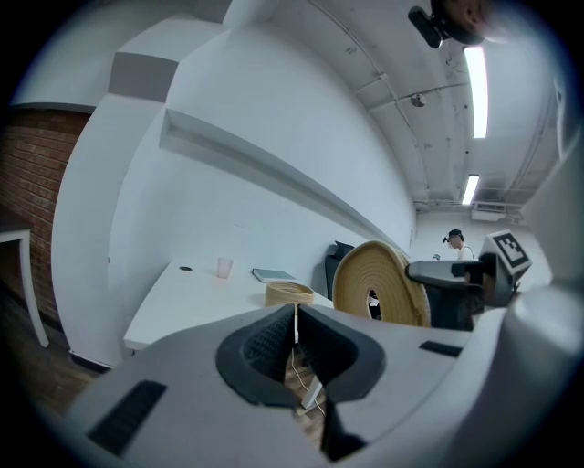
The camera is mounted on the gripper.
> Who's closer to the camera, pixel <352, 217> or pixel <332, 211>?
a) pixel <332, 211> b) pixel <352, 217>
a) pixel <332, 211>
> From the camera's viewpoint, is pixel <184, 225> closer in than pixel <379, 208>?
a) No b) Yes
b) Yes
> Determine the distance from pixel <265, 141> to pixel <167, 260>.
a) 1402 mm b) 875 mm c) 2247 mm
b) 875 mm
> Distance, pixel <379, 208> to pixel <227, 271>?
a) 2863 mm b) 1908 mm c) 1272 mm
b) 1908 mm
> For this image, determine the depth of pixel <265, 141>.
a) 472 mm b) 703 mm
b) 703 mm
